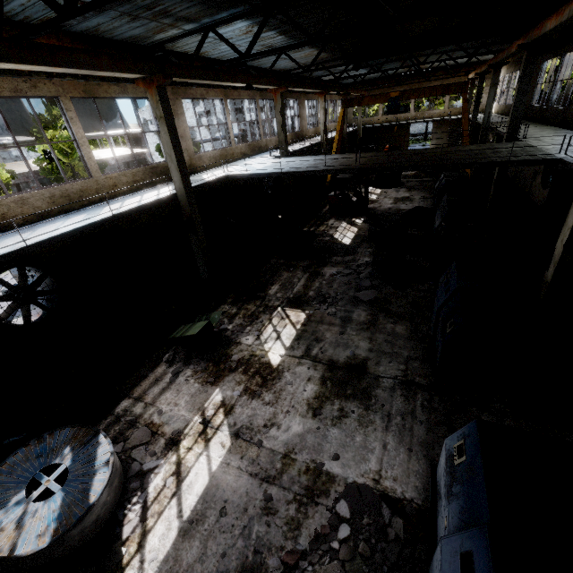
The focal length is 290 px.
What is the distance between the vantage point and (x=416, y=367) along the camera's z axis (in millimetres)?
7688

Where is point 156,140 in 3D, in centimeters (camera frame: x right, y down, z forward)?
(-2630, -2955, 5784)

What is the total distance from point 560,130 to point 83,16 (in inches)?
811

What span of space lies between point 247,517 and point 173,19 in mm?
14836

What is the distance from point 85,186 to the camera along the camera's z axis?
10766mm

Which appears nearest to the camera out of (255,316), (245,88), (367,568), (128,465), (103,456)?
(367,568)

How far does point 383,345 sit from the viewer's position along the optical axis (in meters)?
8.55

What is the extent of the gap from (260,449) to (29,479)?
4185 millimetres

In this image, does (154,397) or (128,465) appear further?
(154,397)

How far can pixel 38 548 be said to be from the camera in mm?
4352

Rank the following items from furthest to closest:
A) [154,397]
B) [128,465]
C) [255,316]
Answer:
[255,316] > [154,397] > [128,465]

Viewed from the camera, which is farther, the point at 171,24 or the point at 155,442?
the point at 171,24

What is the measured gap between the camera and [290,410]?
6.98 metres

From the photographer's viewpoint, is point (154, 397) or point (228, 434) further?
point (154, 397)

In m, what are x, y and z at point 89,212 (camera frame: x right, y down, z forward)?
(-6.89, -2.58, 10.00)

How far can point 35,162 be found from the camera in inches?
898

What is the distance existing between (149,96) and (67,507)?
1142cm

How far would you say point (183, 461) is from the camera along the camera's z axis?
20.3ft

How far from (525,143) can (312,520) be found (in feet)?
52.8

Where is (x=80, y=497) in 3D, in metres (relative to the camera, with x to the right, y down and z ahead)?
(-3.54, 3.62, 4.91)

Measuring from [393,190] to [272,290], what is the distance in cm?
1749

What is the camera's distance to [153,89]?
31.5 ft

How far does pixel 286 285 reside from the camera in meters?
12.3
